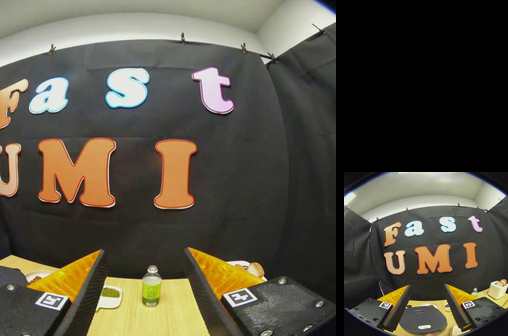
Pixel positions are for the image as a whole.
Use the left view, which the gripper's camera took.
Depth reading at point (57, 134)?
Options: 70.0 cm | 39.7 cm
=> 70.0 cm
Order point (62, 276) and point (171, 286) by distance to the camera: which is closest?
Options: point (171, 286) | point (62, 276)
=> point (62, 276)
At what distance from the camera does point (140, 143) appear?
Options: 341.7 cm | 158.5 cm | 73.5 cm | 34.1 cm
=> 73.5 cm
